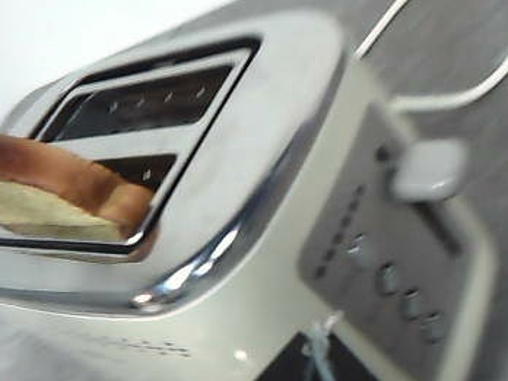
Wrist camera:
Operator: To open up the sideways distance to the grey lever button at (429, 171), should the arm shift right or left as seen by the wrist camera?
Robot: left
Operator: Which way, left or right, would the toaster travel in the picture if someone kicked it straight away from the grey lever button at (429, 171)?
Robot: left
